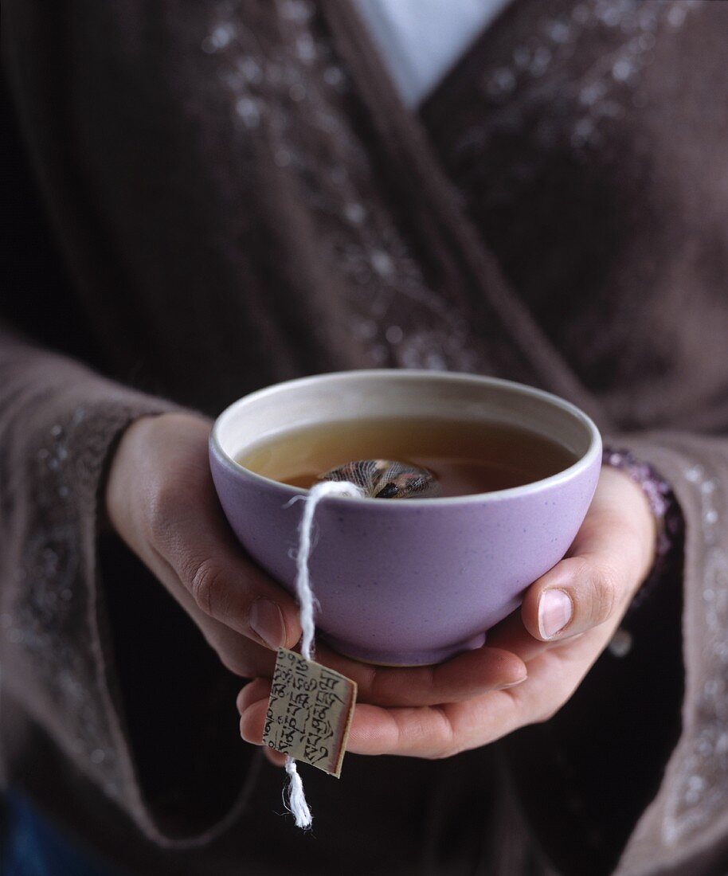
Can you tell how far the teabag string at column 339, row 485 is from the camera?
About 0.31 meters
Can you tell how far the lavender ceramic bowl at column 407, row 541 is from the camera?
About 0.30 meters
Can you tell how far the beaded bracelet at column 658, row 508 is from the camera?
About 0.43 meters
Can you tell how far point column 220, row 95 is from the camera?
About 0.56 meters
